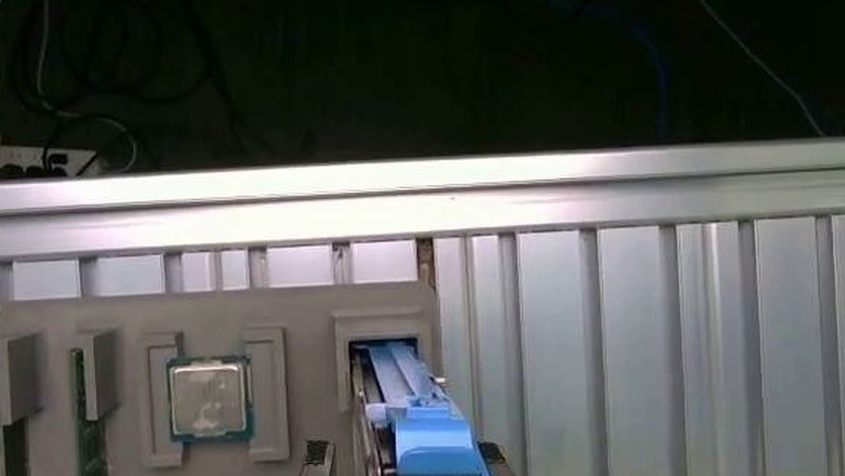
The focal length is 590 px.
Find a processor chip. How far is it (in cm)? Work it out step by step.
Position in the image: (208, 399)
Endpoints: (168, 401), (249, 396)
Size in pixels = √((249 − 168)² + (401 − 396)²) = 81 px
True size ≈ 3.6 cm
Distance from the camera = focal length × true size ÷ size in pixels = 590 × 3.6 ÷ 81 = 26.2 cm
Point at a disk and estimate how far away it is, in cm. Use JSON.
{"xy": [420, 447], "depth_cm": 12.3}
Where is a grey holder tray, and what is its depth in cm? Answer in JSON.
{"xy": [295, 319], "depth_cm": 26.9}
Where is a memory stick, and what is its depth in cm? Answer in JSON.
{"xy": [88, 467], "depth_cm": 24.7}
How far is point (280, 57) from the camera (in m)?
1.094
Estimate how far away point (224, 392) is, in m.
0.256
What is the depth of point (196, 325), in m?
0.266
